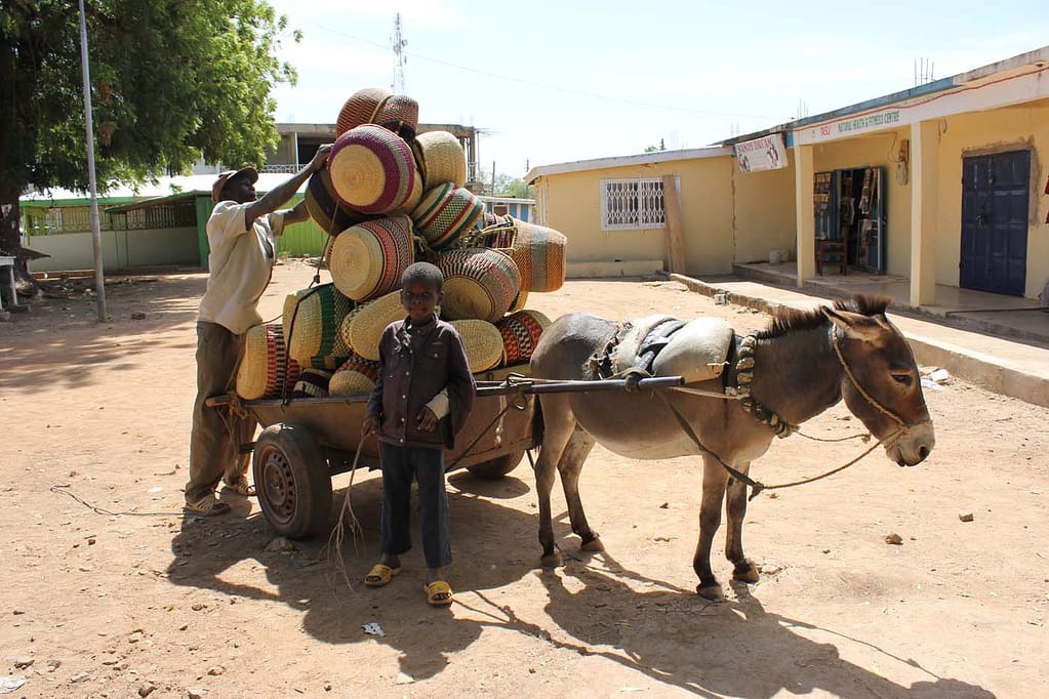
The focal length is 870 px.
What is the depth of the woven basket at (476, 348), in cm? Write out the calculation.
Endpoints: (471, 319), (493, 368)
Physical size ≈ 29.9 cm
Apparent size = √((493 - 471)² + (368 - 319)²) = 54 px
Distance from the camera = focal length · physical size / apparent size = 870 · 29.9 / 54 = 481.7 cm
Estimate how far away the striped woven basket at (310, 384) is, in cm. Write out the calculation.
Endpoints: (294, 383), (329, 383)
Physical size ≈ 20.0 cm
Apparent size = 329 - 294 = 35 px
Distance from the camera = focal length · physical size / apparent size = 870 · 20.0 / 35 = 497.1 cm
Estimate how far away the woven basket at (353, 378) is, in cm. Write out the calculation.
Endpoints: (329, 379), (377, 379)
Physical size ≈ 26.3 cm
Apparent size = 377 - 329 = 48 px
Distance from the camera = focal length · physical size / apparent size = 870 · 26.3 / 48 = 476.7 cm
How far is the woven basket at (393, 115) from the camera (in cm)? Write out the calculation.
Endpoints: (376, 110), (416, 133)
Physical size ≈ 28.6 cm
Apparent size = √((416 - 376)² + (133 - 110)²) = 46 px
Distance from the camera = focal length · physical size / apparent size = 870 · 28.6 / 46 = 540.9 cm
